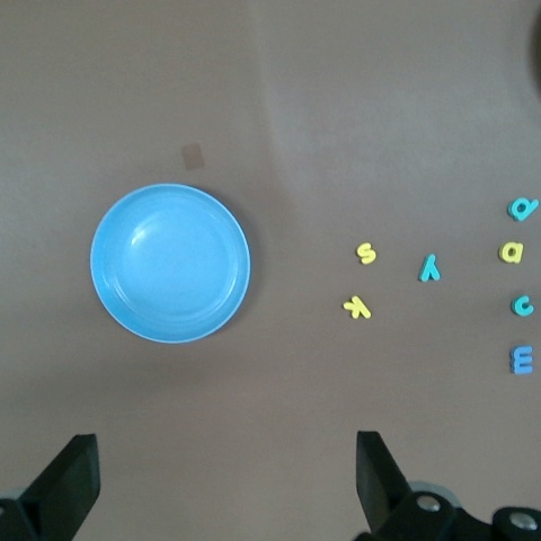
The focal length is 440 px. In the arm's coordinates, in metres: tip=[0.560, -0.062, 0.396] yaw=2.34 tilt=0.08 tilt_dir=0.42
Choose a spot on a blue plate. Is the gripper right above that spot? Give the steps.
Blue plate: at (169, 250)
Spot straight below the gripper: (257, 272)
Error right in the picture: about -0.112 m
Error up in the picture: about 0.030 m
Picture right, in the arm's axes = (cos(yaw), sin(yaw)) = (cos(2.34), sin(2.34)) = (-0.696, 0.718)
Picture up, in the arm's axes = (-sin(yaw), cos(yaw)) = (-0.718, -0.696)
Move = error right * picture right + error up * picture up = -0.112 * (-0.696, 0.718) + 0.030 * (-0.718, -0.696) = (0.056, -0.101) m
New position = tip + move = (0.560, -0.062) + (0.056, -0.101) = (0.616, -0.163) m
Length of the move = sqrt(0.056^2 + (-0.101)^2) = 0.115 m
Lined up (within 0.02 m)? 0.115 >= 0.02, so no
